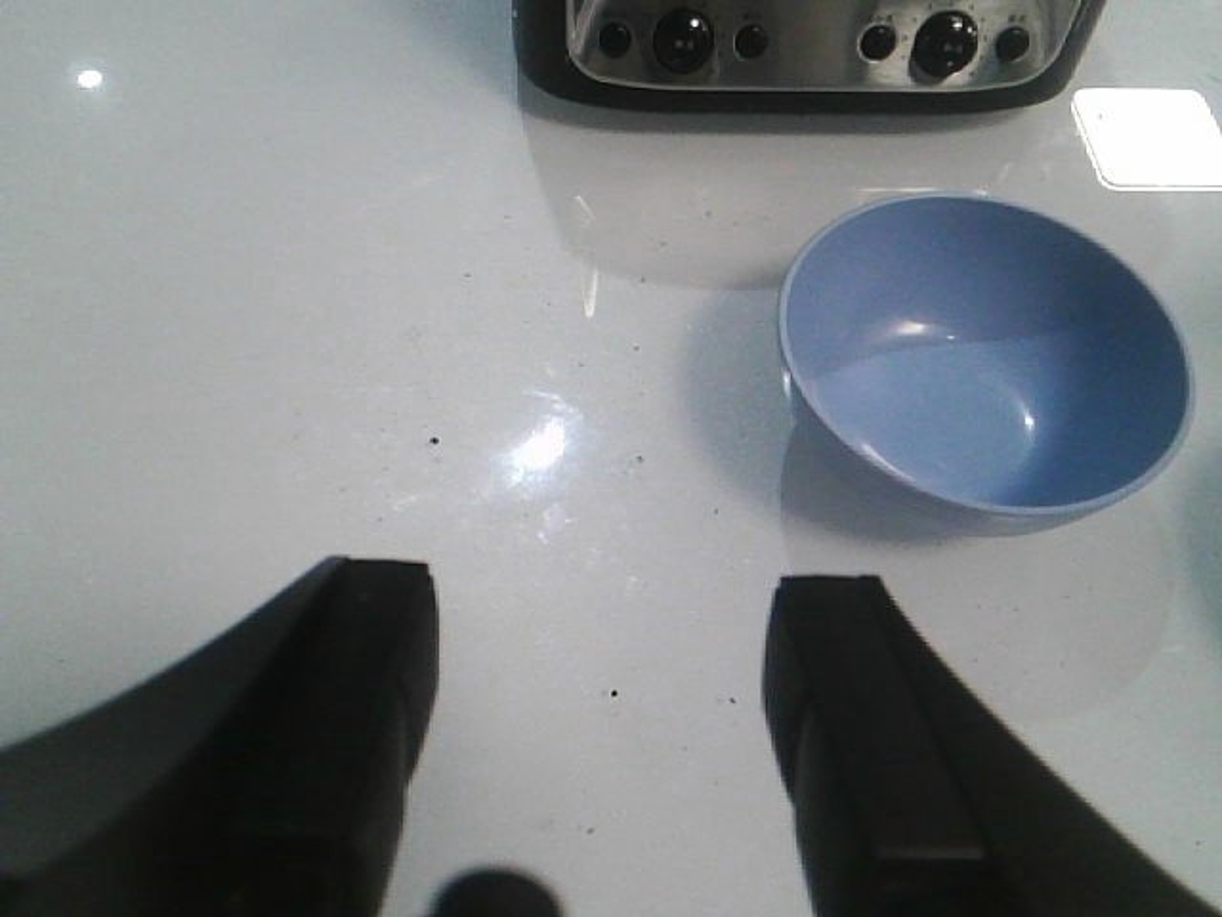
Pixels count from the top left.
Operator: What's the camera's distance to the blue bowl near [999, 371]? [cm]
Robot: 36.6 cm
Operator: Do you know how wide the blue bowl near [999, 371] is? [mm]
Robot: 132 mm
